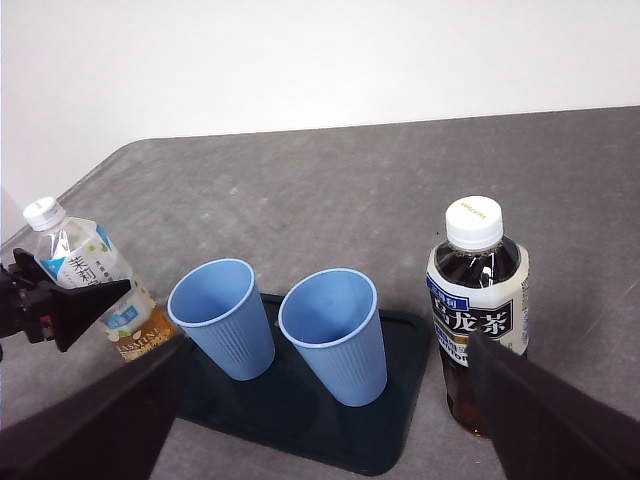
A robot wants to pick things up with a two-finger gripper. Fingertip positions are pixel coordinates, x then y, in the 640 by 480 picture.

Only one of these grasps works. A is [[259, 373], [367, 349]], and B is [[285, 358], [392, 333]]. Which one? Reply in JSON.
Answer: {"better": "B", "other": "finger_hits_object"}

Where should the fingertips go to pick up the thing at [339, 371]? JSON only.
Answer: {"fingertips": [[283, 337], [379, 297]]}

